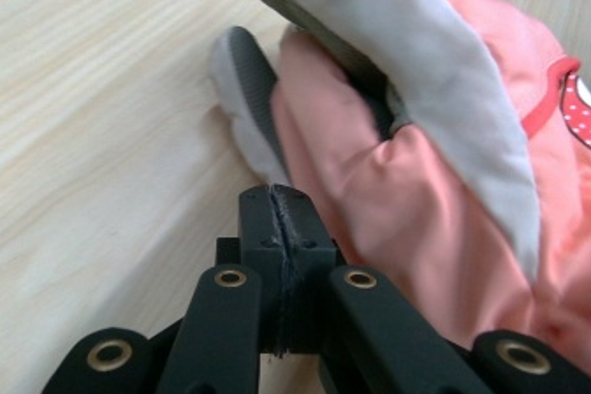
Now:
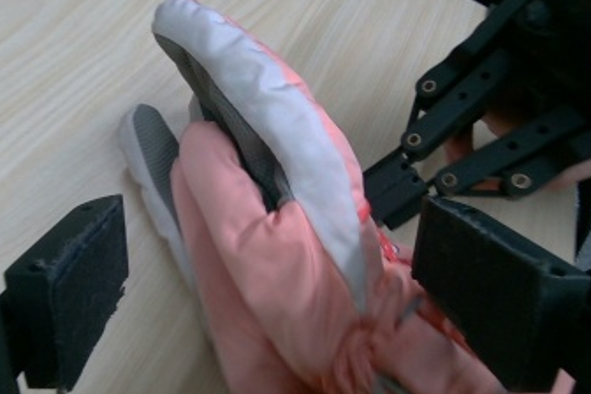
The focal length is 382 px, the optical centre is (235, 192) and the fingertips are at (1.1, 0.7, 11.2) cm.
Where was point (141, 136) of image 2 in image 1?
[237, 59]
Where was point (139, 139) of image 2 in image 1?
[235, 63]
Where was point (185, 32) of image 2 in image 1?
out of view
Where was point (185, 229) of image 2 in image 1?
[291, 162]
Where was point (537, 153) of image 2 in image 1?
out of view
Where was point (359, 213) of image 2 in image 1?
[525, 121]
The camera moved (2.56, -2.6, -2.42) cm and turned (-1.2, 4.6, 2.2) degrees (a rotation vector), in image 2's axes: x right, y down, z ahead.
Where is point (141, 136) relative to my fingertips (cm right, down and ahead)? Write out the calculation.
Match in image 1: (237, 59)
Lens distortion: small
Without the rotation = (237, 59) rotated by (1.2, -4.6, -2.2) degrees = (201, 50)
Shift in y = 50 − 136 = -86 px
Pixels from centre = 50 − 192 = -142 px
Depth = (focal length × move down − pixels from centre × move ahead) ÷ shift = (382 × (-2.6) − (-142) × (-2.42)) ÷ (-86) = (-993.2 − 343.64) ÷ (-86) = -1336.84 ÷ (-86) = 15.5 cm
Right of the camera = (x − centre x) × depth ÷ focal length = (141 − 235) × 15.5 ÷ 382 = -3.8 cm
Down from the camera = (y − centre y) × depth ÷ focal length = (136 − 192) × 15.5 ÷ 382 = -2.3 cm
Offset = (right, down, depth) − fingertips = (-3.8, -2.3, 15.5) − (1.1, 0.7, 11.2) = (-4.9, -3.0, 4.3) cm
Would the fingertips close on that exact spot? no
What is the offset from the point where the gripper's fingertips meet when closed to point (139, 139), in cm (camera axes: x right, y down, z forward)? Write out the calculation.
Match in image 1: (235, 63)
Lens distortion: small
Without the rotation = (235, 63) rotated by (1.2, -4.6, -2.2) degrees = (199, 54)
Shift in y = 54 − 139 = -85 px
Pixels from centre = 54 − 192 = -138 px
Depth = (focal length × move down − pixels from centre × move ahead) ÷ shift = (382 × (-2.6) − (-138) × (-2.42)) ÷ (-85) = (-993.2 − 333.96) ÷ (-85) = -1327.16 ÷ (-85) = 15.6 cm
Right of the camera = (x − centre x) × depth ÷ focal length = (139 − 235) × 15.6 ÷ 382 = -3.9 cm
Down from the camera = (y − centre y) × depth ÷ focal length = (139 − 192) × 15.6 ÷ 382 = -2.2 cm
Offset = (right, down, depth) − fingertips = (-3.9, -2.2, 15.6) − (1.1, 0.7, 11.2) = (-5.0, -2.9, 4.4) cm
Would the fingertips close on that exact spot? no
